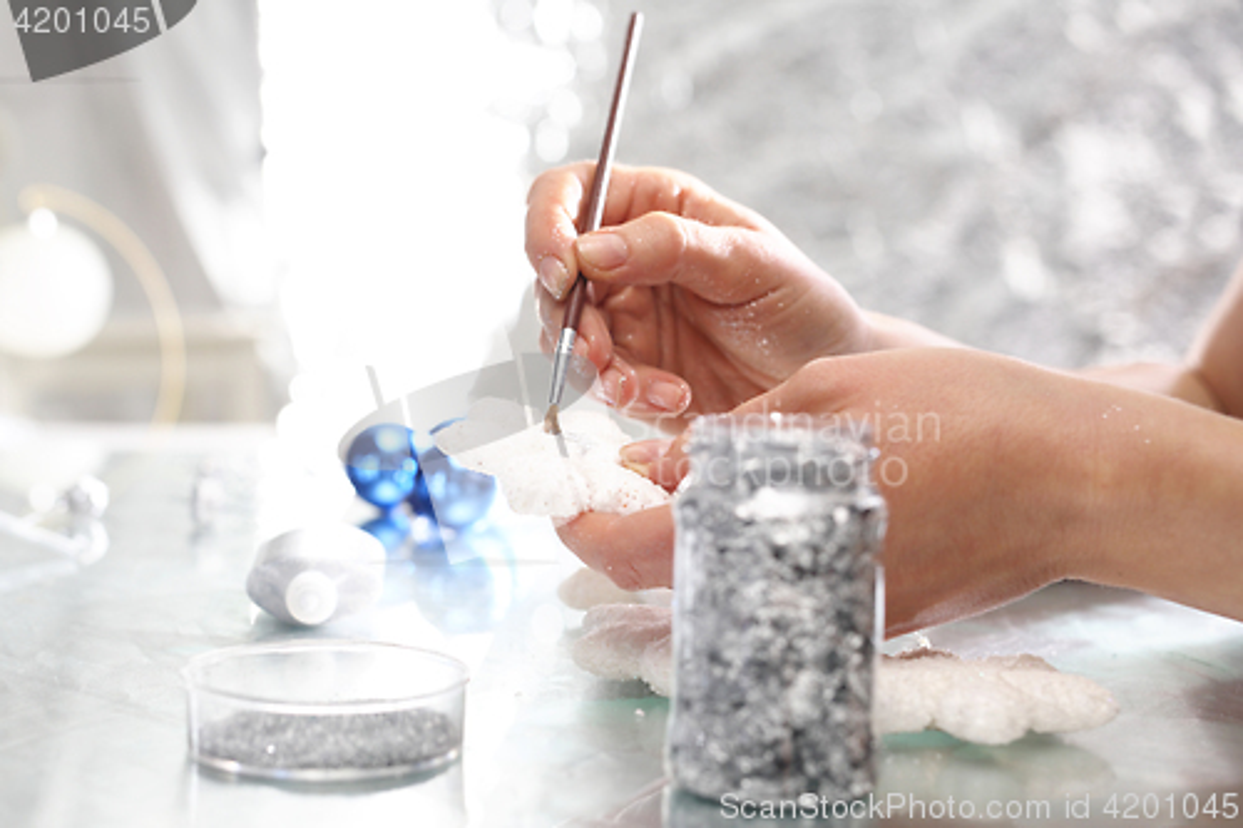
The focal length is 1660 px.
Does the glass jar of glitter at column 776, row 610 measure less than 3 cm from side to side? Reply YES or NO.
NO.

Does the blue christmas ornament at column 451, row 491 measure less than 1.2 cm from side to side? Reply YES or NO.
NO.

From end to end, how long is the glass jar of glitter at column 776, row 610?
9.7 cm.

Tell me how wide the paintbrush at column 590, row 227 is.
0.7 cm.

Find the bigger object: the shallow glass dish at column 324, row 709 or the paintbrush at column 590, row 227.
The paintbrush.

How far is the blue christmas ornament at column 451, row 491 from me, looking through this camera?
74.4 cm.

What's farther from the viewpoint: the shallow glass dish at column 324, row 709 or the paintbrush at column 590, row 227?
The paintbrush.

